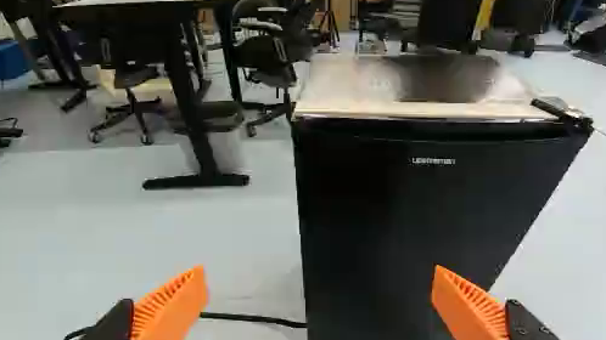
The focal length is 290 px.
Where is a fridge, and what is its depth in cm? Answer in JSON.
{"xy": [408, 232], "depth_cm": 58.6}
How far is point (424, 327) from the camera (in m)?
0.821
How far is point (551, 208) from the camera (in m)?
1.489
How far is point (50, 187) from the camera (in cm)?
151.6
